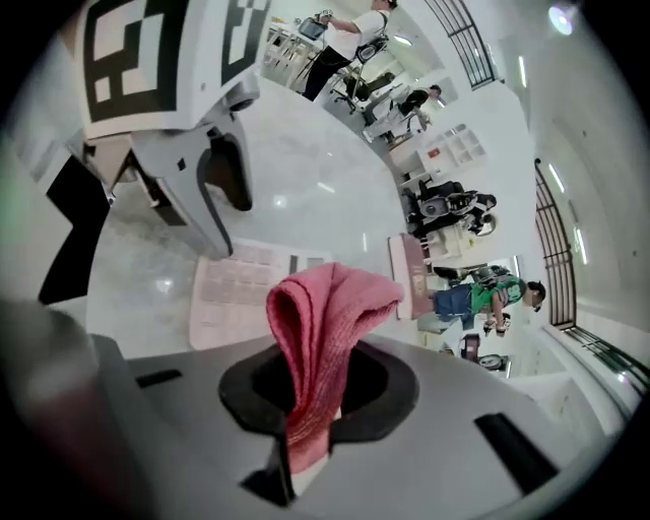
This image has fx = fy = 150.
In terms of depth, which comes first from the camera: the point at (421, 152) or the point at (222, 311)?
point at (222, 311)
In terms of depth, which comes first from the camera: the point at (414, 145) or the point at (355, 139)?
point at (355, 139)
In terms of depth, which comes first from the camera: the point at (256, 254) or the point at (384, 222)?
point at (256, 254)
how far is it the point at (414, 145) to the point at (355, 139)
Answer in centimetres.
341.9
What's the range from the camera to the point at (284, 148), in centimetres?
24.2
